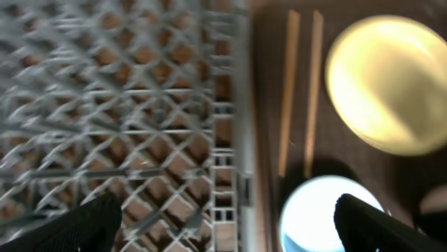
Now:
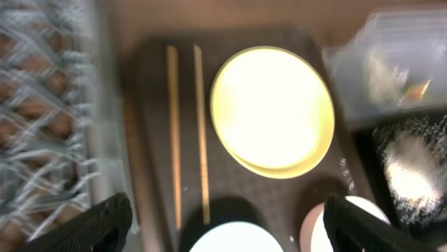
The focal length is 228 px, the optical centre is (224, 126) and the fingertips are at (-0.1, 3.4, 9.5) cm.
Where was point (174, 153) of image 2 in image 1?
[286, 108]
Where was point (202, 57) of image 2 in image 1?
[322, 25]
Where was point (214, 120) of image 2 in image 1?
[328, 86]
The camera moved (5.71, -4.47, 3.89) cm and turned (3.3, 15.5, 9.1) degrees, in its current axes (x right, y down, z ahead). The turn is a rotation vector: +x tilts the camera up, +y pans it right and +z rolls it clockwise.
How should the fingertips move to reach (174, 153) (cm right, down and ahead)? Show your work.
Match in image 1: (286, 108)
Lens distortion: small
Corrected for the turn = (286, 108) rotated by (-3.3, -15.5, -9.1) degrees = (221, 117)
Parallax in x = 221 - 174 = 47 px
Pixels from centre = 221 - 224 = -3 px
Depth = (focal length * move right - pixels from centre * move ahead) / parallax = (228 * 5.71 - (-3) * 3.89) / 47 = (1301.88 - (-11.67)) / 47 = 1313.55 / 47 = 27.9 cm
Right of the camera = (x - centre x) * depth / focal length = (174 - 224) * 27.9 / 228 = -6.1 cm
Down from the camera = (y - centre y) * depth / focal length = (153 - 126) * 27.9 / 228 = 3.3 cm
Offset = (right, down, depth) - fingertips = (-6.1, 3.3, 27.9) - (-0.1, 3.4, 9.5) = (-6.0, -0.1, 18.4) cm
Would the fingertips close on that exact spot? no
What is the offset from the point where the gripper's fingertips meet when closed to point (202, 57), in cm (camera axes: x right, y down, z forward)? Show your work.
Match in image 1: (322, 25)
Lens distortion: small
Corrected for the turn = (322, 25) rotated by (-3.3, -15.5, -9.1) degrees = (240, 38)
Parallax in x = 240 - 202 = 38 px
Pixels from centre = 240 - 224 = 16 px
Depth = (focal length * move right - pixels from centre * move ahead) / parallax = (228 * 5.71 - 16 * 3.89) / 38 = (1301.88 - 62.24) / 38 = 1239.64 / 38 = 32.6 cm
Right of the camera ~ -3.3 cm
Down from the camera ~ -9.9 cm
Offset = (right, down, depth) - fingertips = (-3.3, -9.9, 32.6) - (-0.1, 3.4, 9.5) = (-3.2, -13.3, 23.1) cm
Would the fingertips close on that exact spot? no
